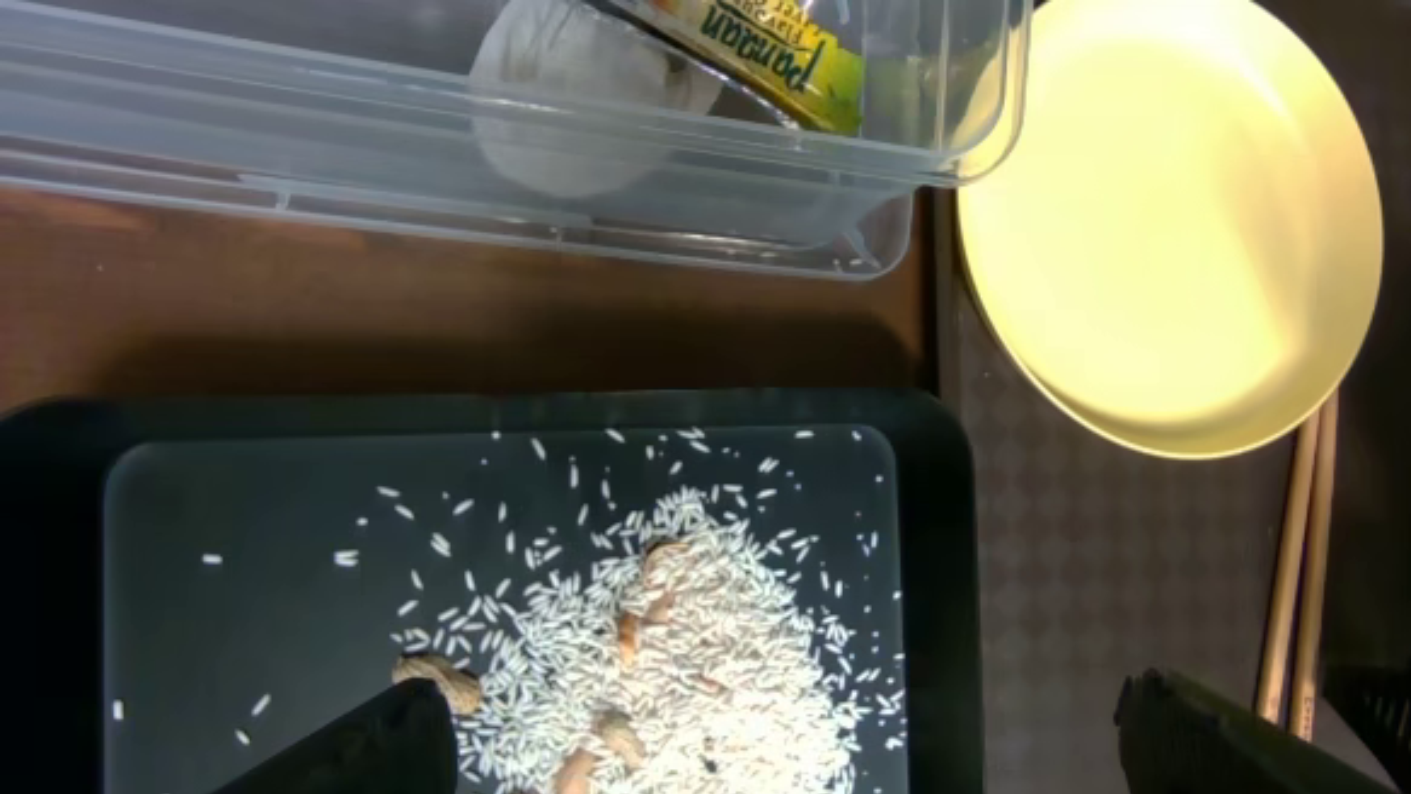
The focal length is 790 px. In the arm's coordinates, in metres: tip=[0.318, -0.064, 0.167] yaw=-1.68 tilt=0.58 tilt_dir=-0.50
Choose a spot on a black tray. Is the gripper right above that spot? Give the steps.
Black tray: at (303, 456)
Going straight down, the gripper lands at: (650, 574)
Offset right in the picture: about -0.107 m
Offset up in the picture: about 0.037 m
Picture right, in the arm's axes = (cos(yaw), sin(yaw)) = (cos(-1.68), sin(-1.68)) = (-0.109, -0.994)
Picture up, in the arm's axes = (-sin(yaw), cos(yaw)) = (0.994, -0.109)
Move = offset right * picture right + offset up * picture up = -0.107 * (-0.109, -0.994) + 0.037 * (0.994, -0.109) = (0.048, 0.102) m
Goal = tip + move = (0.318, -0.064) + (0.048, 0.102) = (0.366, 0.038) m
Length of the move = sqrt(0.048^2 + 0.102^2) = 0.113 m
Lined up (within 0.02 m)? 0.113 >= 0.02, so no
